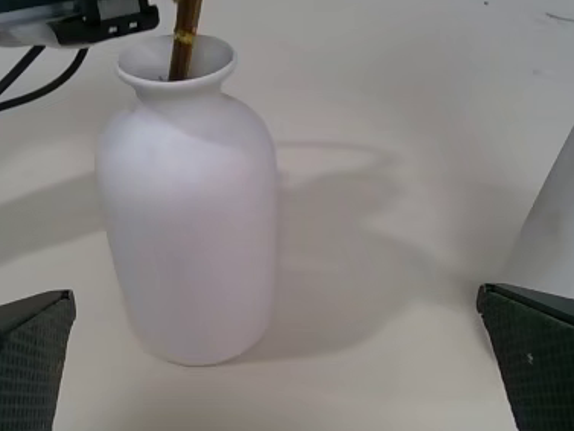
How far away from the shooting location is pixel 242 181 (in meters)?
0.23

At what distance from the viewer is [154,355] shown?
0.28m

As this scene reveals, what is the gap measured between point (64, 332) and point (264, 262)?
0.17m

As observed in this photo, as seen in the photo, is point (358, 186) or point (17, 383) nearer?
point (17, 383)

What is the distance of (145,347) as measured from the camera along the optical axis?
0.940 ft

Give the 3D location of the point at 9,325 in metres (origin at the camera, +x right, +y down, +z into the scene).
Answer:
(-0.036, 0.014, 0.073)

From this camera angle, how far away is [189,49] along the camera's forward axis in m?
0.22

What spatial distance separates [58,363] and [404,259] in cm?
27.0

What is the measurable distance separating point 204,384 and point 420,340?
0.353 ft

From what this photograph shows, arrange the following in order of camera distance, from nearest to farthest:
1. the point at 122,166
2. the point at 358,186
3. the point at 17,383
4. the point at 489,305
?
the point at 17,383, the point at 489,305, the point at 122,166, the point at 358,186

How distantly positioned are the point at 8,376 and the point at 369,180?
34.3cm

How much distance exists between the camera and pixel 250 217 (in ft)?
0.79

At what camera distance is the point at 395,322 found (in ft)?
1.00

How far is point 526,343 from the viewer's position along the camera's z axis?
0.293 ft

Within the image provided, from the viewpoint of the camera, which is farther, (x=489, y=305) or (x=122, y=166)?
(x=122, y=166)

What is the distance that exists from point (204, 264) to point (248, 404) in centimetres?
7.0

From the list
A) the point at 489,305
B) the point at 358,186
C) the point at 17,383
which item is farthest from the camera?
the point at 358,186

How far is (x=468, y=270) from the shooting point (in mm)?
336

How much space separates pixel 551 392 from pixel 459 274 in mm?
257

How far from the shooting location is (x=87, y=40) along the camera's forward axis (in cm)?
23.4

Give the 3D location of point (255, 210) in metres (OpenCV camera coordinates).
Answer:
(-0.013, -0.002, 0.240)

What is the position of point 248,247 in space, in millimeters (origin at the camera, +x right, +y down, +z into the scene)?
(-16, 13, 246)
